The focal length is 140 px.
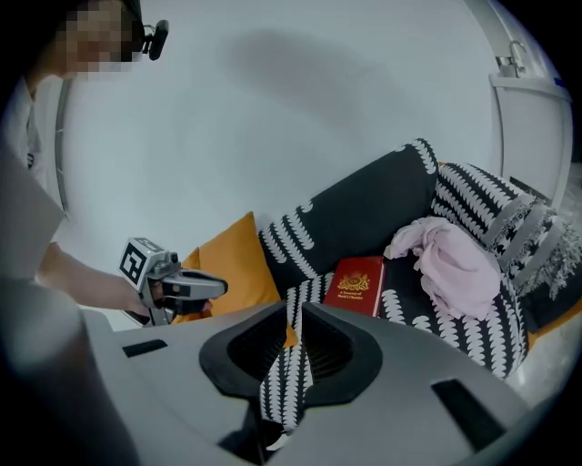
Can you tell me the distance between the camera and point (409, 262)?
366 mm

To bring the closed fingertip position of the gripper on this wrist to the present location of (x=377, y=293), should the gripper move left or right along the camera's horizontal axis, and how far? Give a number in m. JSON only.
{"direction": "right", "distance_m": 0.243}

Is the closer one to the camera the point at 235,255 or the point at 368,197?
the point at 368,197

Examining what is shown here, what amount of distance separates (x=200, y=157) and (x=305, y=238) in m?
0.513

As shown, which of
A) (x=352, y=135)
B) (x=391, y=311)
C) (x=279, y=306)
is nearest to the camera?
(x=279, y=306)

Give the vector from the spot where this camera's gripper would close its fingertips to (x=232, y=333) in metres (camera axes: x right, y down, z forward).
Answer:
(-0.022, -0.006, -0.051)

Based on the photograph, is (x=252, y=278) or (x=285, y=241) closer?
(x=252, y=278)

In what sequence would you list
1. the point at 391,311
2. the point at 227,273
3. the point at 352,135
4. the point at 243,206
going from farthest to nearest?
1. the point at 243,206
2. the point at 227,273
3. the point at 352,135
4. the point at 391,311

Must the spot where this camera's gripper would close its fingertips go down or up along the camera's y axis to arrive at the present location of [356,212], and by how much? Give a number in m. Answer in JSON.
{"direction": "up", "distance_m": 0.133}

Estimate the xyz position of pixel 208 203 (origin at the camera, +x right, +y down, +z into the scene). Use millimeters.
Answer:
(-363, -141, 535)

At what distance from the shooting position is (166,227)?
2.034ft

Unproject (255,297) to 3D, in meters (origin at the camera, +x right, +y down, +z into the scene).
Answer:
(-0.125, 0.206, 0.431)

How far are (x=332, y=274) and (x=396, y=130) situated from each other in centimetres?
60.2

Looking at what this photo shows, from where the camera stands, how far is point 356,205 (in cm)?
43.7

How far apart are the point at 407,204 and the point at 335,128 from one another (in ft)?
1.156

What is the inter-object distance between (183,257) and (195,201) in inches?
16.83

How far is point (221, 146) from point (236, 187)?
0.166 meters

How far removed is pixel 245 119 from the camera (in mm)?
359

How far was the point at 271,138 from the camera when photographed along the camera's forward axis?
39.7 centimetres

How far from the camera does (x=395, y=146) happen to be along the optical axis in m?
0.373

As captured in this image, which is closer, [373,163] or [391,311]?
[391,311]

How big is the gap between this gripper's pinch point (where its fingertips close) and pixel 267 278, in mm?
387

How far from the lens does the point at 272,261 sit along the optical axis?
576mm

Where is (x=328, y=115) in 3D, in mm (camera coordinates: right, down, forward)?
(115, -382, 345)

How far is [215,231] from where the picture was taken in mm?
613

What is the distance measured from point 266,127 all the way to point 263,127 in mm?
12

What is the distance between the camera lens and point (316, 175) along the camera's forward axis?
46.2cm
